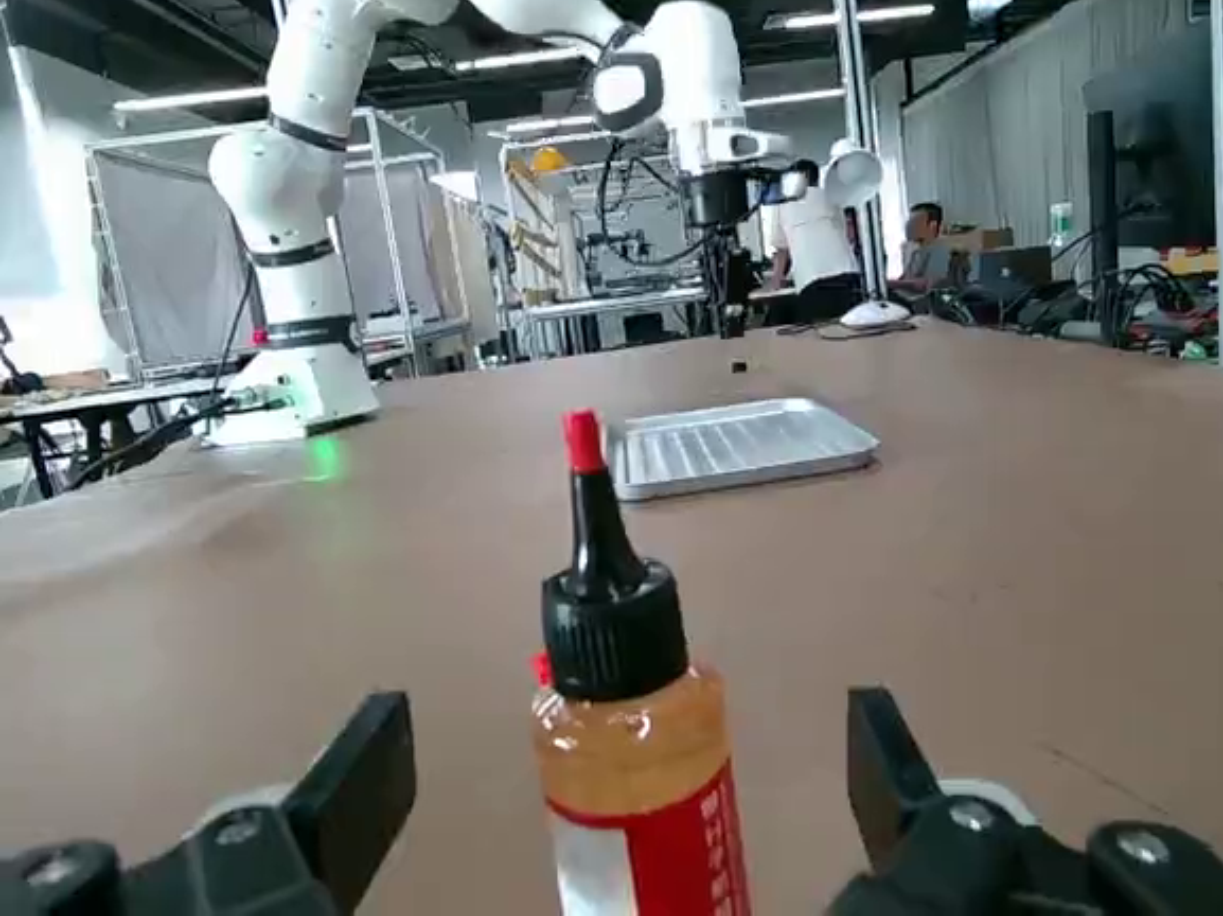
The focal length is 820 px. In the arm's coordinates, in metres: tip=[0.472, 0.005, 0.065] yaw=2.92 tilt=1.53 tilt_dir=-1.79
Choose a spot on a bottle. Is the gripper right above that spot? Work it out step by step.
Bottle: at (628, 719)
Spot straight below the gripper: below the image
Error right in the image ≈ 0.003 m
Error up in the image ≈ -0.030 m (measured in the arm's xy plane; from this camera angle, the point appears above the landing spot)
Image right, in the arm's axes = (cos(yaw), sin(yaw)) = (cos(2.92), sin(2.92)) = (-0.976, 0.220)
Image up, in the arm's axes = (-sin(yaw), cos(yaw)) = (-0.220, -0.976)
Move = error right × image right + error up × image up = 0.003 × (-0.976, 0.220) + (-0.030) × (-0.220, -0.976) = (0.004, 0.030) m
Target = tip + move = (0.472, 0.005) + (0.004, 0.030) = (0.476, 0.035) m
Distance to move = √(0.004² + 0.030²) = 0.030 m
Lined up (within 0.02 m)? 0.030 ≥ 0.02, so no
